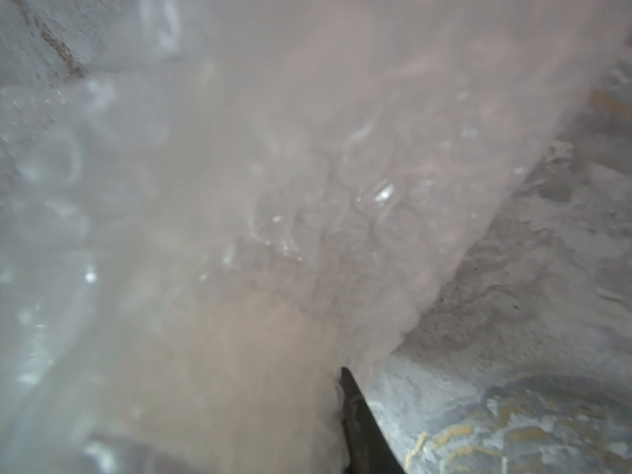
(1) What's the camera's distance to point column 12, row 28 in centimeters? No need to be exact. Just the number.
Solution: 22
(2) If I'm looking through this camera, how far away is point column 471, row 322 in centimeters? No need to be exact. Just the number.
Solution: 11
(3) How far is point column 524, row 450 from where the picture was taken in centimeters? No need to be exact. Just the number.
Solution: 10
